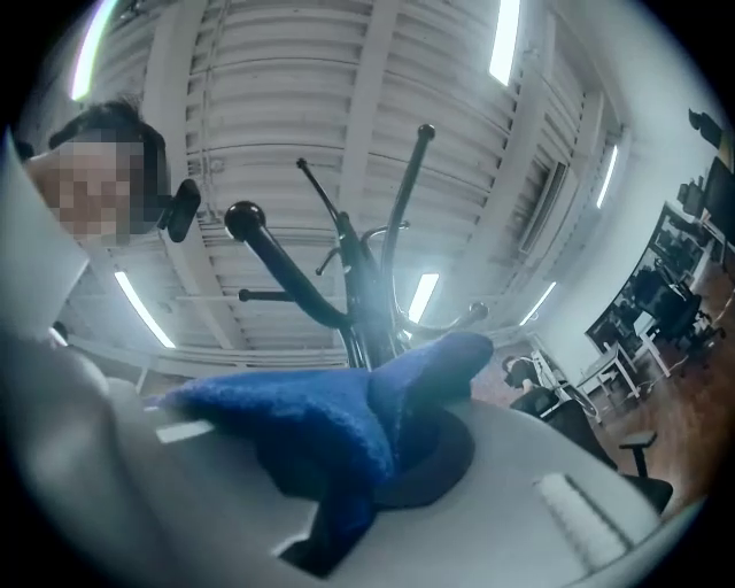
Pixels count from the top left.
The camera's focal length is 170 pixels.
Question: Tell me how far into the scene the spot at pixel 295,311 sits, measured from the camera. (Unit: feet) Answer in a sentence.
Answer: The depth at the spot at pixel 295,311 is 7.7 feet.

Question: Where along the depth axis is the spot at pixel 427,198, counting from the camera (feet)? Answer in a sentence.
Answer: The photo places the spot at pixel 427,198 at a depth of 5.5 feet.

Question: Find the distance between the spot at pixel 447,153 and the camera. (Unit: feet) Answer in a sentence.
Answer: The range from the camera to the spot at pixel 447,153 is 4.5 feet.

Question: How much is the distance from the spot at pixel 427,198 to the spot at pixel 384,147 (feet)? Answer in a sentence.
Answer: Measured in 3D, the distance from the spot at pixel 427,198 to the spot at pixel 384,147 is 2.2 feet.

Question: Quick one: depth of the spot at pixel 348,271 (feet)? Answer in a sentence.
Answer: The spot at pixel 348,271 sits 0.7 feet from the camera.

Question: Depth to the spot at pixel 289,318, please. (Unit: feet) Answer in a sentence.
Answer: The estimated depth of the spot at pixel 289,318 from the camera is 7.9 feet.

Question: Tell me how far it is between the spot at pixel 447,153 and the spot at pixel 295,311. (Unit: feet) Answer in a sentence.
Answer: As the crow flies, the spot at pixel 447,153 to the spot at pixel 295,311 is 8.7 feet.

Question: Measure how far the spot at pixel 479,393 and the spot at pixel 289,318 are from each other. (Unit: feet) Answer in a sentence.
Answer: The direct distance between the spot at pixel 479,393 and the spot at pixel 289,318 works out to 11.8 feet.

